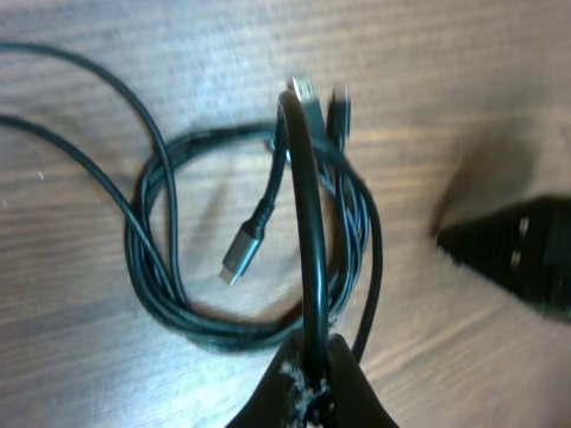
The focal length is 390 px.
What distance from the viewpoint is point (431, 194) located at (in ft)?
0.88

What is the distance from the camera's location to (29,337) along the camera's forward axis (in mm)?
204

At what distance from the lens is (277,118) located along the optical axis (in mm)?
223

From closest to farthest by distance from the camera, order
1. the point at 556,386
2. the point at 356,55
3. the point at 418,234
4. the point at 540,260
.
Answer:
the point at 540,260
the point at 356,55
the point at 418,234
the point at 556,386

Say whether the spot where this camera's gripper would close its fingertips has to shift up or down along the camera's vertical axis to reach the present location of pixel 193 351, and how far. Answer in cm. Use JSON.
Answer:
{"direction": "down", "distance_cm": 4.7}

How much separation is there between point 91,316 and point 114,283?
21 mm

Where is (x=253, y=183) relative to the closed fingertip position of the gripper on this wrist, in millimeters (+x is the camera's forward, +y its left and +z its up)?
(132, 26, 51)

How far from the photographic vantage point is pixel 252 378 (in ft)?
0.82

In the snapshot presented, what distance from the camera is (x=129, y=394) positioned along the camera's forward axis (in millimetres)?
226

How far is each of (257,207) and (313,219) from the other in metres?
0.15

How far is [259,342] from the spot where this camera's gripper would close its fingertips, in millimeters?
155

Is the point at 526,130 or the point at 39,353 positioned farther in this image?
the point at 526,130

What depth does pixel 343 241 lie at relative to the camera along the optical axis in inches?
9.66

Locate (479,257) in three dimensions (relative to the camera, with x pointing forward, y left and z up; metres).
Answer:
(0.242, -0.128, -0.028)

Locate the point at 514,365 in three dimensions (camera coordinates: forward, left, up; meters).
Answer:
(0.336, -0.212, -0.141)

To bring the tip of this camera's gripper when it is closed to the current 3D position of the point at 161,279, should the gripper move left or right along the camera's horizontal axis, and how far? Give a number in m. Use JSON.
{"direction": "left", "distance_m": 0.074}

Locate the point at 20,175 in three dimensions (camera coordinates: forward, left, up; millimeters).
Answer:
(190, 122, 18)

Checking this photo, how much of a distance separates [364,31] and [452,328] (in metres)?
0.23

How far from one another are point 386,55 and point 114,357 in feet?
0.78

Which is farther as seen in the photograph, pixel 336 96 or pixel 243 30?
pixel 336 96

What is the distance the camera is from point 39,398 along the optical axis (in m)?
0.21

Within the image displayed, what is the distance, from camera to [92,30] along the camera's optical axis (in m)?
0.19

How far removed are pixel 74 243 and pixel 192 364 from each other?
0.312ft

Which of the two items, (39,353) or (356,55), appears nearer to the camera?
(39,353)

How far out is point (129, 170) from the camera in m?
0.20

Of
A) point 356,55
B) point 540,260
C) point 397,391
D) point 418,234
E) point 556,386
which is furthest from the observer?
point 556,386

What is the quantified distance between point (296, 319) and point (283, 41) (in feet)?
0.55
